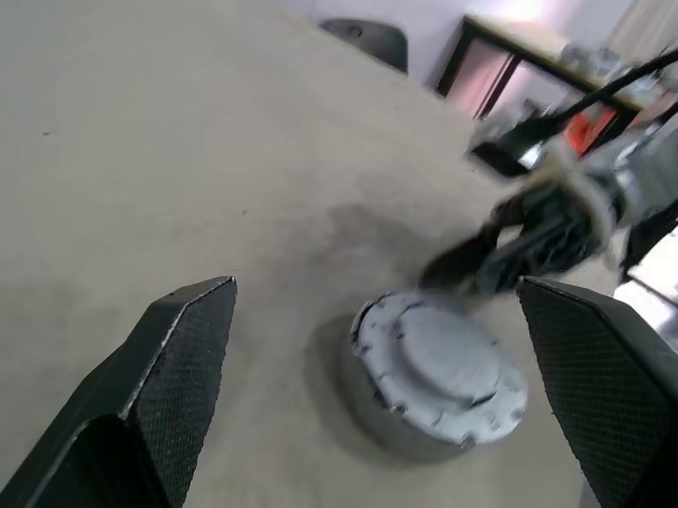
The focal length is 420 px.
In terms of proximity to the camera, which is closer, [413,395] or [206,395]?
[206,395]

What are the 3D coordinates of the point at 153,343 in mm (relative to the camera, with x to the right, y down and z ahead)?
(-30, 14, 66)

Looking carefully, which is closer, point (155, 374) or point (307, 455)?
point (155, 374)

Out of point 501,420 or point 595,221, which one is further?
point 595,221

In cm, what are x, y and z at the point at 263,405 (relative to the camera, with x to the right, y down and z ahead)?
(-3.7, 7.2, 19.8)

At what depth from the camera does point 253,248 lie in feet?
0.888

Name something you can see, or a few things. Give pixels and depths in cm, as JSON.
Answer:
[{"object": "lid", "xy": [441, 366], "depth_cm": 19.2}]

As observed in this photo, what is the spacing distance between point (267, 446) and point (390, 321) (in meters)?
0.083

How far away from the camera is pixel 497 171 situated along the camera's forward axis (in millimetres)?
290

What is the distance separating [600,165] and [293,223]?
21.0 cm

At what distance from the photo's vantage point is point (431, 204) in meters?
0.397

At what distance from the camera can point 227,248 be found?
26.2 centimetres

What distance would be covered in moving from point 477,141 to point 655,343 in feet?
0.787

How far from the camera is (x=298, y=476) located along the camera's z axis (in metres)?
0.182

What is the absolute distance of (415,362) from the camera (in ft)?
0.623

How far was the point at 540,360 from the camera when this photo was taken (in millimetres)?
95

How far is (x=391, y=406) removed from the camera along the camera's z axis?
17.9cm

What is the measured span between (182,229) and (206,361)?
197mm
